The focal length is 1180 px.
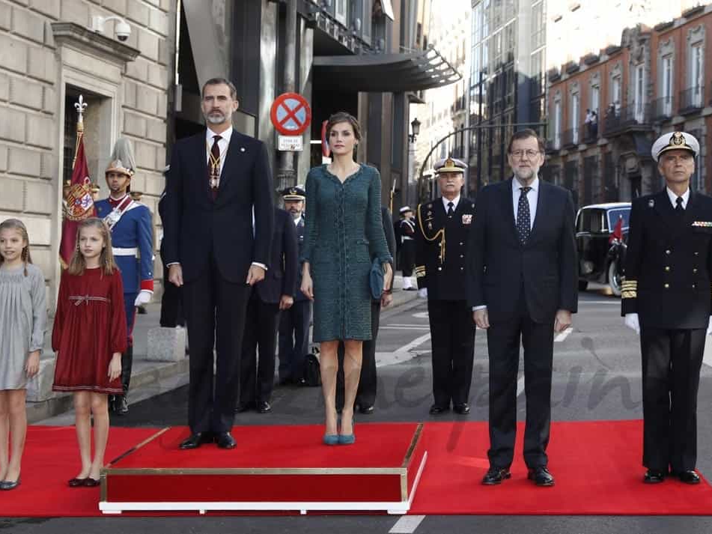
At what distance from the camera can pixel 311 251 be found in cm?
711

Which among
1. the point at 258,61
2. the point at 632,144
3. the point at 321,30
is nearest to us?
the point at 258,61

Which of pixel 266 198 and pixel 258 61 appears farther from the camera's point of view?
pixel 258 61

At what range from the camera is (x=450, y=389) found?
9.29 m

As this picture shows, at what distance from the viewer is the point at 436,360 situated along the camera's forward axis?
365 inches

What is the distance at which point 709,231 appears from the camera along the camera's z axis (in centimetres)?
649

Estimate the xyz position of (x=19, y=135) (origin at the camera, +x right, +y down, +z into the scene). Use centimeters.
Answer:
(-425, -166, 1488)

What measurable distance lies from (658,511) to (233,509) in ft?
6.91

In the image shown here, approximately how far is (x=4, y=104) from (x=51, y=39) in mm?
1639

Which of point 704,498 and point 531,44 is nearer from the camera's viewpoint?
point 704,498

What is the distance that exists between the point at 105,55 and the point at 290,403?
9.21 m

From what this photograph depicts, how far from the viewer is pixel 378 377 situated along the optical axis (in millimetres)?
11384

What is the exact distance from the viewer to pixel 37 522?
5.65 meters

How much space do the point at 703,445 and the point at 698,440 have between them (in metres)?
0.21

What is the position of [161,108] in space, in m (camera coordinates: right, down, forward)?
(-3.24, -2.63, 19.66)

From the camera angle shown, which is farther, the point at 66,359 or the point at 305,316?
the point at 305,316

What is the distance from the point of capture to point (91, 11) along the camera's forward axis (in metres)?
17.0

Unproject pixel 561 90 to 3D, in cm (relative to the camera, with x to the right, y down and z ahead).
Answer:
(1210, -1039, 6948)

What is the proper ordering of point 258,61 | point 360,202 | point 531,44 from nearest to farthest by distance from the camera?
point 360,202, point 258,61, point 531,44

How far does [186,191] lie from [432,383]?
15.2 feet

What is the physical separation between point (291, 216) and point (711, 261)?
4.58 m

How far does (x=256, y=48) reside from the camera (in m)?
24.7

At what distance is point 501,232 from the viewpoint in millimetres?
6554
